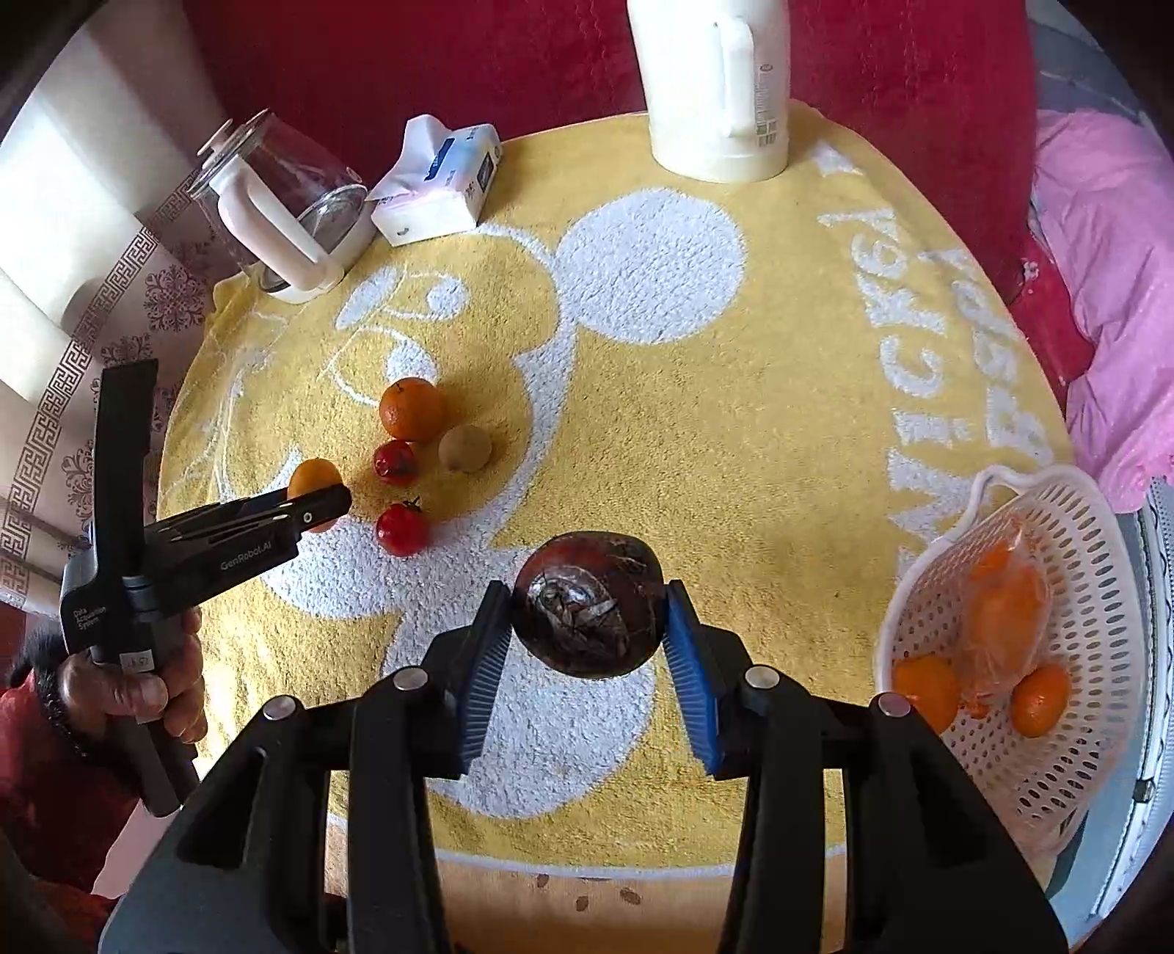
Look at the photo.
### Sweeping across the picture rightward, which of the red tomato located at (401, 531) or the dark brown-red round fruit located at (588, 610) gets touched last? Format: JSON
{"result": "the dark brown-red round fruit"}

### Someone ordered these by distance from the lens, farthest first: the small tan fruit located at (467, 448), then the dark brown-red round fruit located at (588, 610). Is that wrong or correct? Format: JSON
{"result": "correct"}

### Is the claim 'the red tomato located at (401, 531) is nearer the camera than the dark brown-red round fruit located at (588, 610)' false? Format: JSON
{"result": "yes"}

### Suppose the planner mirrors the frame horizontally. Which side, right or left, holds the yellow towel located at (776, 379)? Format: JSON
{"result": "left"}

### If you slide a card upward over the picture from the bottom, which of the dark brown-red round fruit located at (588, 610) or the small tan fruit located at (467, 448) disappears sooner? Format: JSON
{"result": "the dark brown-red round fruit"}

